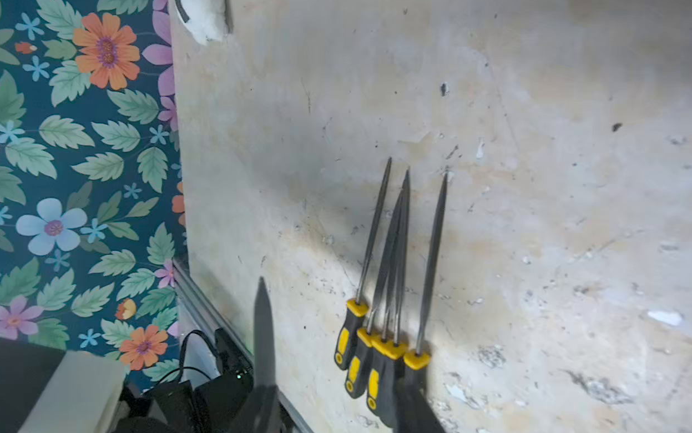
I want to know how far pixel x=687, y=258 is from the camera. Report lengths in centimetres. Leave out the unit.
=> 15
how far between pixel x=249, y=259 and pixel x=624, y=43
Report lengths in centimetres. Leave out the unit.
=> 39
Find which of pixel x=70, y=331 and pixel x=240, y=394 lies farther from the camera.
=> pixel x=70, y=331
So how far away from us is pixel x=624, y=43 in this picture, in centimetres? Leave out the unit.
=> 15
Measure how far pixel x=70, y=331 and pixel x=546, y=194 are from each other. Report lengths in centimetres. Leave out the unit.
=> 77
